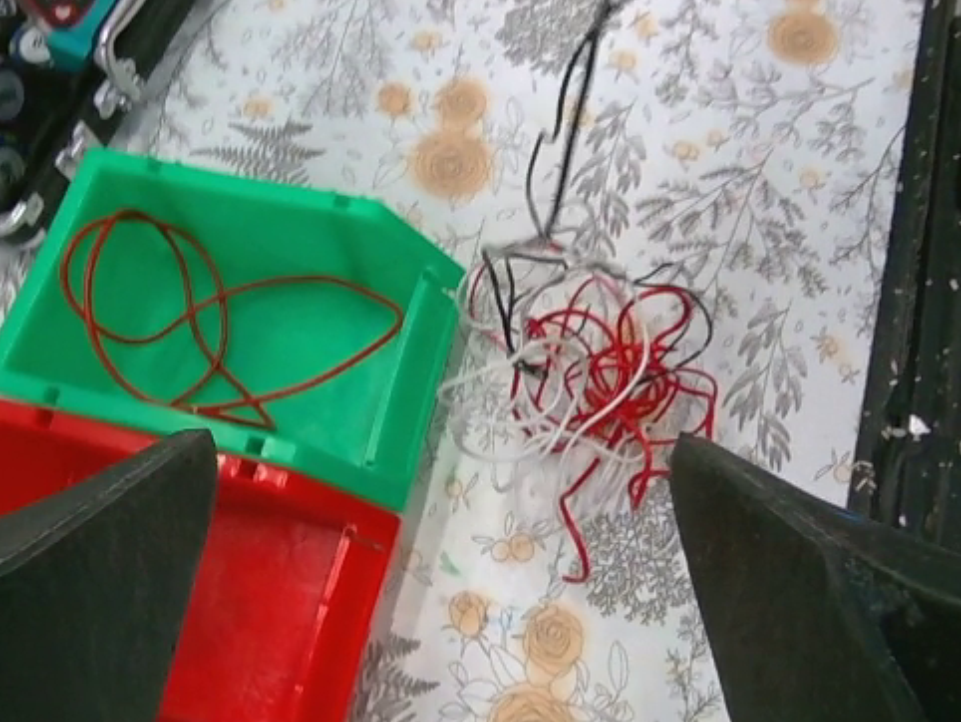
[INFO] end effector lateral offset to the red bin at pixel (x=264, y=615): 84 millimetres to the left.
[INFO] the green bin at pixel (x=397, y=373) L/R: Left.
